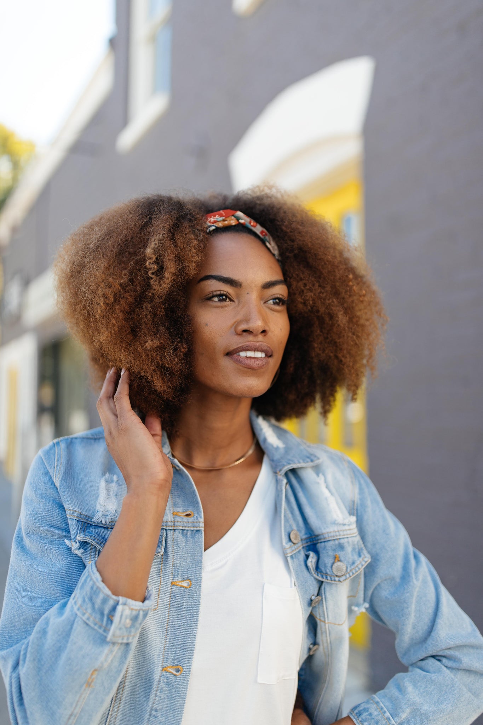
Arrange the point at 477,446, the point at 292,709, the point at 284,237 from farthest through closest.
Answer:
the point at 477,446 → the point at 284,237 → the point at 292,709

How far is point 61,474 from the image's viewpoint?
1.54m

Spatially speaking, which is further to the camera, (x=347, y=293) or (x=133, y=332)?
(x=347, y=293)

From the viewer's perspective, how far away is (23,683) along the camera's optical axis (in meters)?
1.25

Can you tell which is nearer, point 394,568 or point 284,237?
point 394,568

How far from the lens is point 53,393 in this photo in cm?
1119

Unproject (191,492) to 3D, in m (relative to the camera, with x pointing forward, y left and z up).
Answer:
(1.66, 0.14, -0.37)

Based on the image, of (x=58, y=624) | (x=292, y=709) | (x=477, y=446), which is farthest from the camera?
(x=477, y=446)

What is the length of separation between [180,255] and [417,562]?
1.15 metres

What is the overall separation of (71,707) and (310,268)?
148 centimetres

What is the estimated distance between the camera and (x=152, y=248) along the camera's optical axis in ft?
5.46

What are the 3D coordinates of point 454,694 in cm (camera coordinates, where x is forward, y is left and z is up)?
(159, -58, -91)

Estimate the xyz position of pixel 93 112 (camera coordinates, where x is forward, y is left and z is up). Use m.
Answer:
(8.13, 2.06, 3.49)

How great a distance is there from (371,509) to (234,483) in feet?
1.39

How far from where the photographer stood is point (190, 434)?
1.84 metres

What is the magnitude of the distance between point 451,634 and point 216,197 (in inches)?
62.2

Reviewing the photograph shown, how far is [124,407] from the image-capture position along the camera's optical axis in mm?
1600

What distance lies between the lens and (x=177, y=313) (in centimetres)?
174

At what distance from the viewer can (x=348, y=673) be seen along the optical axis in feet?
11.2

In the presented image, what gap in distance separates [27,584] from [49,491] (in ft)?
0.78

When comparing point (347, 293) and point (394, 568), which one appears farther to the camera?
point (347, 293)

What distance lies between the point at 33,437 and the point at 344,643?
7.61 metres

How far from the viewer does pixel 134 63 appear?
269 inches
